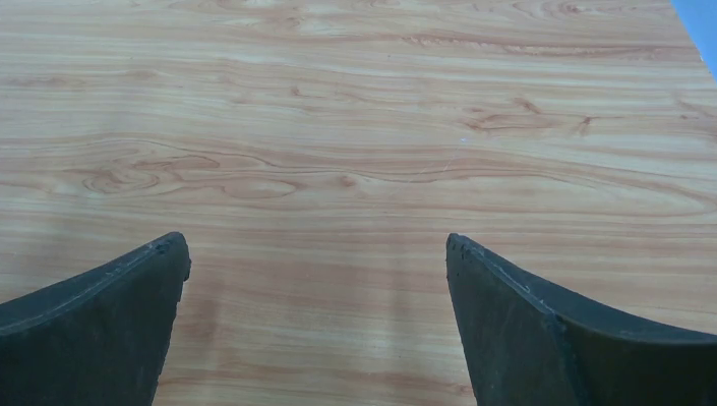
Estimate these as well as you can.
Q: Camera distance of the spot at <422, 76>? Use a full sentence.
A: The depth of the spot at <422, 76> is 31.6 cm.
Q: Could you estimate how far the spot at <393, 210> is from the camera? Use a full sentence.
A: The z-distance from the camera to the spot at <393, 210> is 25.7 cm.
Q: Figure out the depth difference between the spot at <185, 225> and the closer spot at <81, 316>
Use a full sentence.
A: Relative to the camera, the spot at <185, 225> is deeper than the spot at <81, 316> by 15.9 cm.
Q: distance camera the spot at <63, 233>
Use a full sentence.
A: In this image, the depth of the spot at <63, 233> is roughly 23.7 cm.
Q: How far is the spot at <6, 352> from where the picture was taken? Use a full sentence.
A: The spot at <6, 352> is at a depth of 6.6 cm.
